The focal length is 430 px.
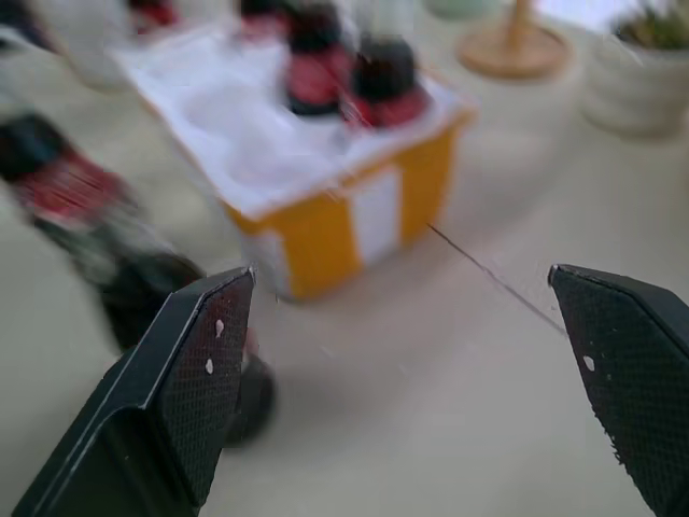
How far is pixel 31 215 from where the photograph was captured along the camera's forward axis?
0.426ft

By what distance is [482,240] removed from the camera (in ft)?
1.089

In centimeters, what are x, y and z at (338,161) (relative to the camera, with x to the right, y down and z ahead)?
(-0.1, -5.7, 24.8)

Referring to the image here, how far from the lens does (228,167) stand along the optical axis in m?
0.262

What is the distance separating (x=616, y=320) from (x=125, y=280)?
5.73 inches

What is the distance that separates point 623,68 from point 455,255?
8.74 inches

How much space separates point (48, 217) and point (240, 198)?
0.117 metres

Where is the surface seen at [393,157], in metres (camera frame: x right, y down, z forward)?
(0.032, -0.060, 0.254)

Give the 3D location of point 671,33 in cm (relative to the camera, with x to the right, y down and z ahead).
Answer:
(28.4, -19.2, 36.0)

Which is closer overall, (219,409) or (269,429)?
(219,409)

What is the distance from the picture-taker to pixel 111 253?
0.455ft

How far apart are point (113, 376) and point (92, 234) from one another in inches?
3.45

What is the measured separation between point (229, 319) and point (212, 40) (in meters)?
0.367

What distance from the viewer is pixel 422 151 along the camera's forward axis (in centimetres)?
26.6

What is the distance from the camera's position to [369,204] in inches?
10.41

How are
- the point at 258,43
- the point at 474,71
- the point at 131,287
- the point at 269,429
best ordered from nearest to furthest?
the point at 131,287 < the point at 269,429 < the point at 258,43 < the point at 474,71

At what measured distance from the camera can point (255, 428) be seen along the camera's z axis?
247 mm

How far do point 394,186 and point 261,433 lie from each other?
17.0 cm

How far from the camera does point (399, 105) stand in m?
0.259

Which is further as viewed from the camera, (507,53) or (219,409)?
(507,53)

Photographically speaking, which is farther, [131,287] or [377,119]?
[377,119]

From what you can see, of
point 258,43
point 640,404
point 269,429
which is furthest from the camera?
point 258,43

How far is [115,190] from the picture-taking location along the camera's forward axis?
0.136m
